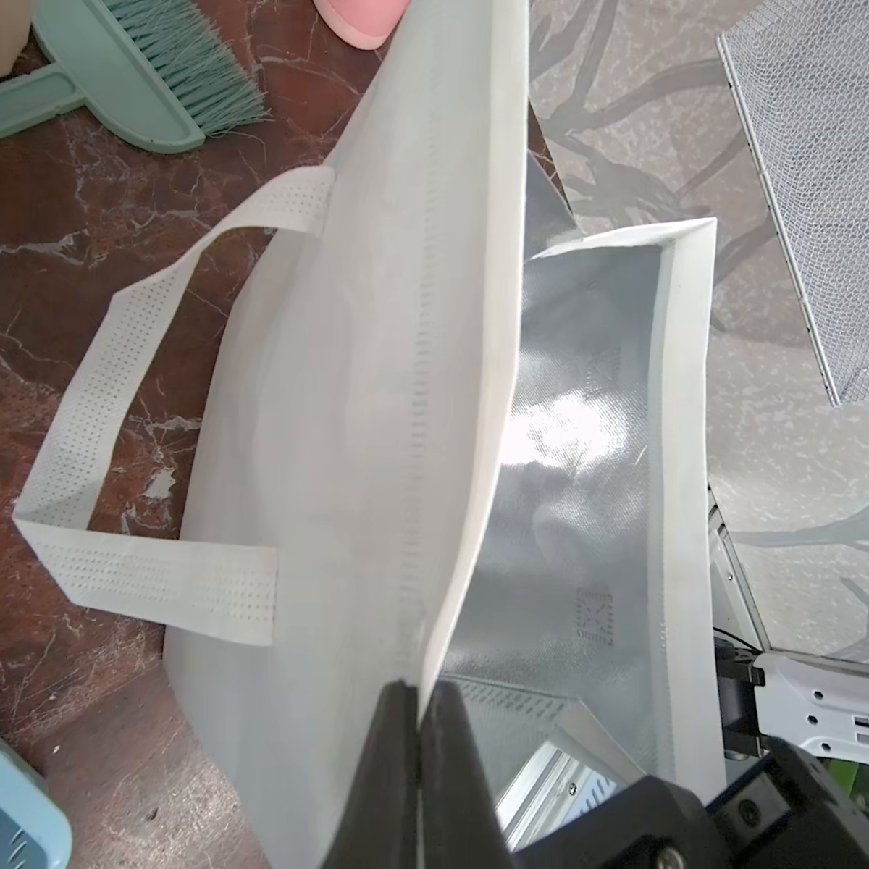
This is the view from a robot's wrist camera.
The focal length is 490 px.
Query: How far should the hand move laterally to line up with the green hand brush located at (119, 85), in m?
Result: The TCP must translate sideways to align with the green hand brush located at (119, 85), by 0.202 meters to the left.
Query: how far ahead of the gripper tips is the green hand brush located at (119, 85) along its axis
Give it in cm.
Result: To be level with the green hand brush located at (119, 85), the gripper must still advance 32.7 centimeters.
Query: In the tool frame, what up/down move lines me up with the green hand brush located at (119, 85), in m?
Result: For the arm to point straight at the green hand brush located at (119, 85), its up/down shift in the end effector's frame is 0.136 meters up.
